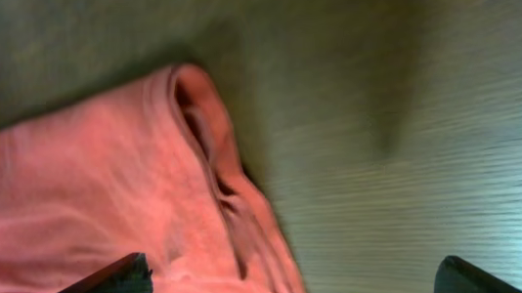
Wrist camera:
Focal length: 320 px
The approach depth from the fingertips to the red fabric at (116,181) is about 0.087 m.
The sideways correction needed to align the end effector with the red fabric is 0.103 m left.
